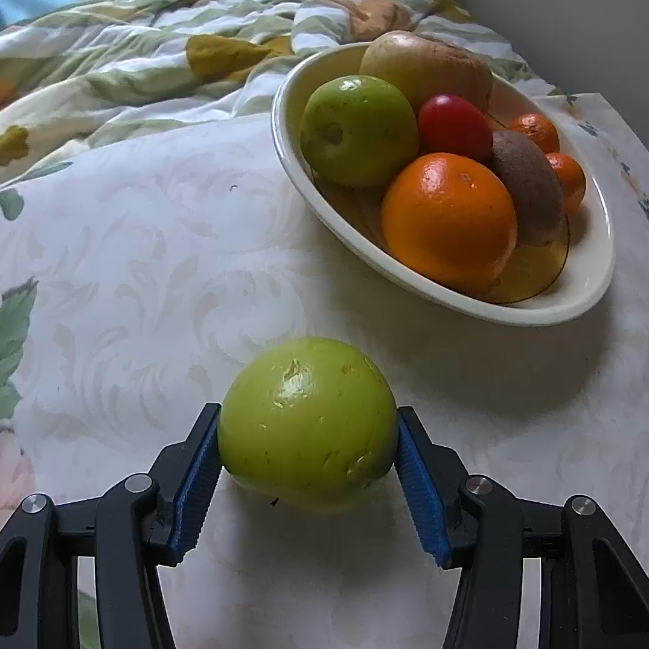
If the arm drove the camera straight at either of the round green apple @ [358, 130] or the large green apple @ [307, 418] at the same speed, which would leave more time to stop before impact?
The round green apple

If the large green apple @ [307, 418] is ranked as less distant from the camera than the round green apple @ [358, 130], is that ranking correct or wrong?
Correct

